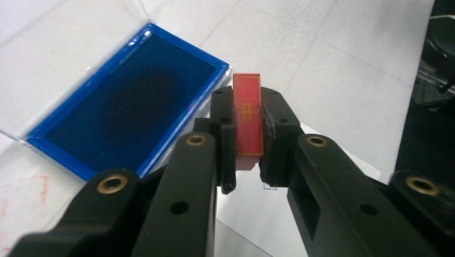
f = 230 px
Prompt: Give an estimate of the overall length of the blue tray. (in inches) Number only.
Response: 5.2

